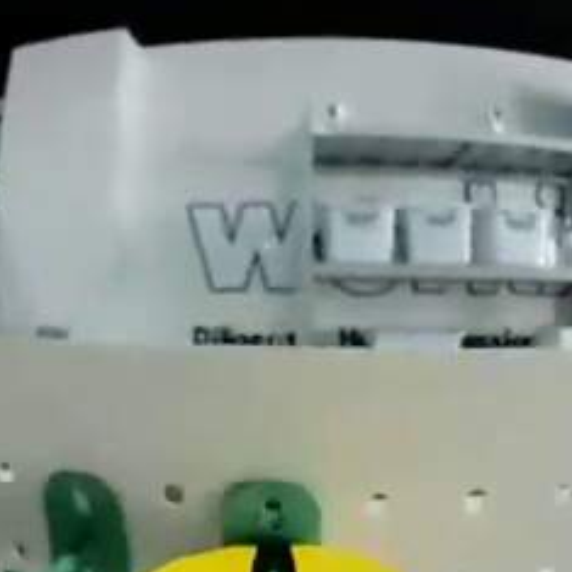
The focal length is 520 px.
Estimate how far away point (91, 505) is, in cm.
12.5
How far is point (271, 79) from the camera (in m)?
2.596
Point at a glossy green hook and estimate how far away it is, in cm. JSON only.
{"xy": [273, 514], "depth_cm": 11.8}
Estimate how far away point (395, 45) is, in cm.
252.8
